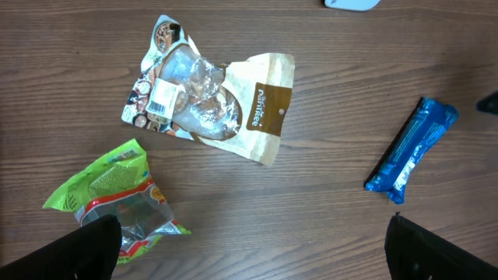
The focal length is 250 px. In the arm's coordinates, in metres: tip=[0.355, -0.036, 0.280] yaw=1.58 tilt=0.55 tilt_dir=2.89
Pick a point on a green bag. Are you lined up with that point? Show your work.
Green bag: at (113, 195)
Where the gripper would land: (219, 176)
Gap right in the image ≈ -0.130 m
Gap up in the image ≈ -0.020 m
Image right, in the arm's axes = (cos(yaw), sin(yaw)) = (cos(1.58), sin(1.58)) = (-0.009, 1.000)
Image up, in the arm's axes = (-sin(yaw), cos(yaw)) = (-1.000, -0.009)
Move = gap right * image right + gap up * image up = -0.130 * (-0.009, 1.000) + (-0.020) * (-1.000, -0.009) = (0.021, -0.130) m
Target = tip + move = (0.355, -0.036) + (0.021, -0.130) = (0.376, -0.166) m
Length of the move = sqrt(0.021^2 + (-0.130)^2) = 0.132 m
Lined up (within 0.02 m)? 0.132 >= 0.02, so no
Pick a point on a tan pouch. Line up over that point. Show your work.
Tan pouch: at (214, 105)
Where the gripper would land: (219, 176)
Gap right in the image ≈ -0.010 m
Gap up in the image ≈ 0.101 m
Image right, in the arm's axes = (cos(yaw), sin(yaw)) = (cos(1.58), sin(1.58)) = (-0.009, 1.000)
Image up, in the arm's axes = (-sin(yaw), cos(yaw)) = (-1.000, -0.009)
Move = gap right * image right + gap up * image up = -0.010 * (-0.009, 1.000) + 0.101 * (-1.000, -0.009) = (-0.101, -0.011) m
Target = tip + move = (0.355, -0.036) + (-0.101, -0.011) = (0.254, -0.047) m
Length of the move = sqrt((-0.101)^2 + (-0.011)^2) = 0.102 m
Lined up to begin with (within 0.02 m)? 0.102 >= 0.02, so no
